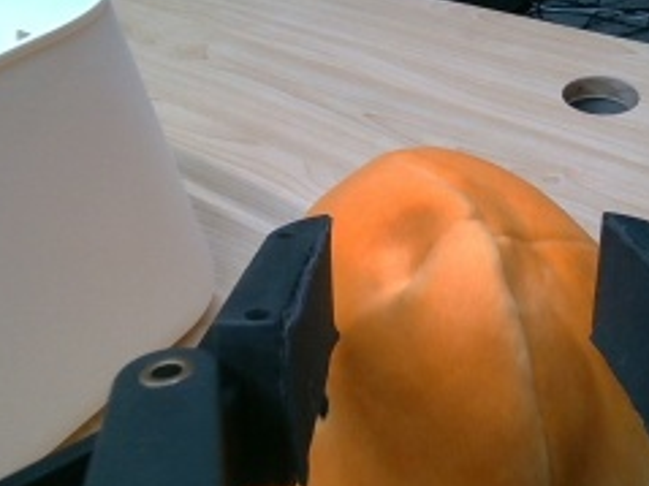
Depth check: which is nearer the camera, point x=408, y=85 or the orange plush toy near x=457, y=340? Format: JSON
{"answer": "orange plush toy near x=457, y=340"}
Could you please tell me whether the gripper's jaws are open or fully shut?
Open, jaws apart
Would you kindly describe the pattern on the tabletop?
The tabletop has a pale, streaky wood-grain pattern.
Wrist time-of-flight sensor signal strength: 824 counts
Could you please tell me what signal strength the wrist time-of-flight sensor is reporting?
The wrist time-of-flight sensor is reporting a signal strength of 824 counts.
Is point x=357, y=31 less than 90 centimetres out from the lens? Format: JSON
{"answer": true}
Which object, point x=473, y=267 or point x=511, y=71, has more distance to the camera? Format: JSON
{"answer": "point x=511, y=71"}
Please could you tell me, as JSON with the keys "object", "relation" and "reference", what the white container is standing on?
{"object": "white container", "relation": "on", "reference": "wooden table"}
